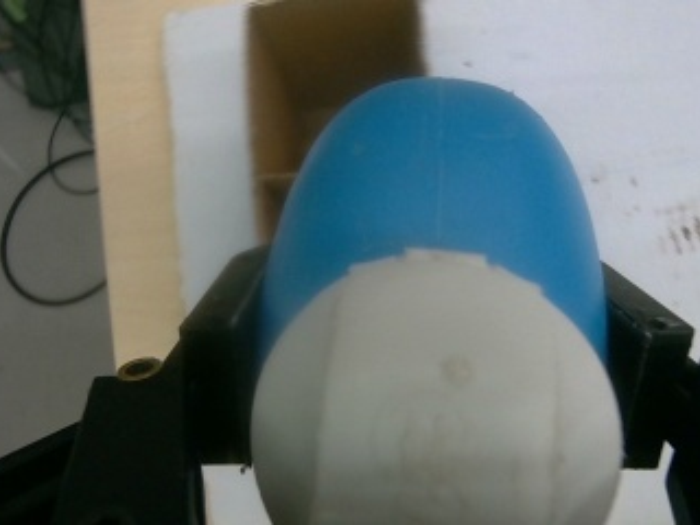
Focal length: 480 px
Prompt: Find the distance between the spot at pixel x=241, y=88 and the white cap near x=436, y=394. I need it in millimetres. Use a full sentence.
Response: The white cap near x=436, y=394 lies at a distance from the spot at pixel x=241, y=88 of about 442 millimeters.

